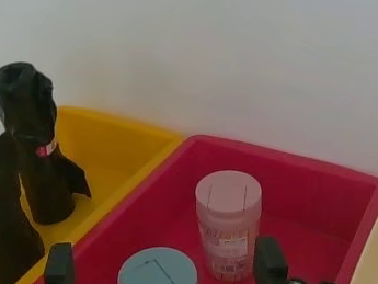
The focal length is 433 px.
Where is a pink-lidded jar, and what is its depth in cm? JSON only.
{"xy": [229, 217], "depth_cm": 31.1}
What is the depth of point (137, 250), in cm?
36.9
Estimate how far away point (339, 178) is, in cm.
34.4
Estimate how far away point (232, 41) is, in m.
0.36
